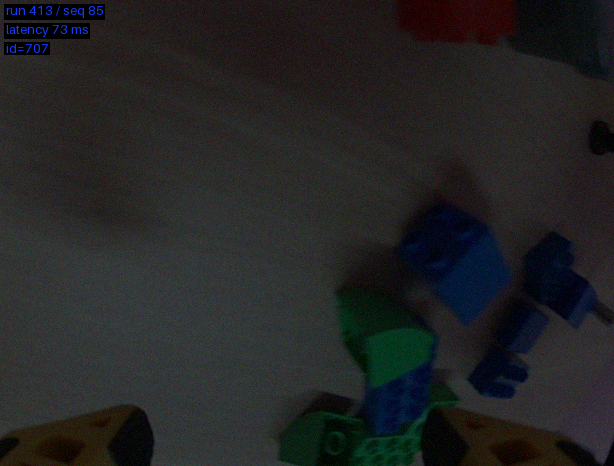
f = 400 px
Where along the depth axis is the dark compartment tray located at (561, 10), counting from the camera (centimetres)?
10.0 centimeters
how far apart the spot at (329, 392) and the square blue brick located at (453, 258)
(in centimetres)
9.9 centimeters
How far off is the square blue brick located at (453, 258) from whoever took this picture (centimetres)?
14.3 centimeters
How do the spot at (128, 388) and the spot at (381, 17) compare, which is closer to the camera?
the spot at (381, 17)
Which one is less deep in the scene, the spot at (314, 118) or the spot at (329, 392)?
the spot at (314, 118)
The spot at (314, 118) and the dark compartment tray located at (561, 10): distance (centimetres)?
10.6 centimeters
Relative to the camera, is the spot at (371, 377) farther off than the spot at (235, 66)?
yes
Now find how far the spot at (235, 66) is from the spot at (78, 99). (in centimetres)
5.1 centimeters
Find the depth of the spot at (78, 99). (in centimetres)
9.9 centimeters
